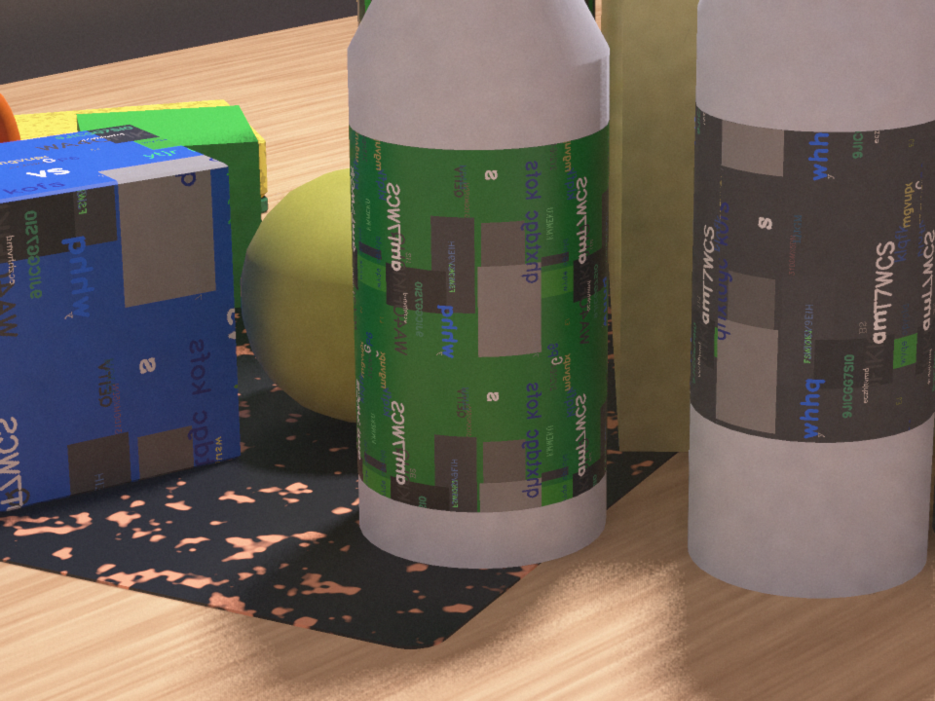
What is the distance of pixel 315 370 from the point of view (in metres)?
0.677

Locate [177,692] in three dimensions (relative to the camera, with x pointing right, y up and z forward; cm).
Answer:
(-6.5, -7.6, 54.5)

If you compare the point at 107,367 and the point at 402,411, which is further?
the point at 107,367

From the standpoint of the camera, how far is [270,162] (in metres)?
1.012

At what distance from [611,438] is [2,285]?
0.178 meters

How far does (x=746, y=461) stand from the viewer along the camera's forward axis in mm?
585

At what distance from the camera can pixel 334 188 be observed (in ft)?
2.248

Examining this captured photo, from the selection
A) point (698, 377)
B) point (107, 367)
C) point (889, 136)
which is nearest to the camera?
point (889, 136)

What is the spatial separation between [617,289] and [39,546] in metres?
0.193

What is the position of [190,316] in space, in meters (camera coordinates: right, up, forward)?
(-0.075, 0.009, 0.661)

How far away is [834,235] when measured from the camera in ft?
1.840

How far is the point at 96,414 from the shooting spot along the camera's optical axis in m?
0.653

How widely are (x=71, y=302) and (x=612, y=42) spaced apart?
0.238 metres

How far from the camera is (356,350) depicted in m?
0.615

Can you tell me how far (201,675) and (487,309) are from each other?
111 millimetres

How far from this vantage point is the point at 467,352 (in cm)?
58.9

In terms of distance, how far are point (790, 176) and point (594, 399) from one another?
0.085m

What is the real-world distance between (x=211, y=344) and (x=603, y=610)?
0.481 ft

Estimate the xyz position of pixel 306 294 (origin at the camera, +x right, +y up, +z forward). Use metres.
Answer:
(-0.044, 0.015, 0.671)

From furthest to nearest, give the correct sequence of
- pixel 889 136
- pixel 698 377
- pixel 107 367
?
pixel 107 367, pixel 698 377, pixel 889 136

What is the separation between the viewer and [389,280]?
59.2 cm

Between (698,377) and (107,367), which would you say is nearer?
(698,377)

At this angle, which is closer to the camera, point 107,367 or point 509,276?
point 509,276
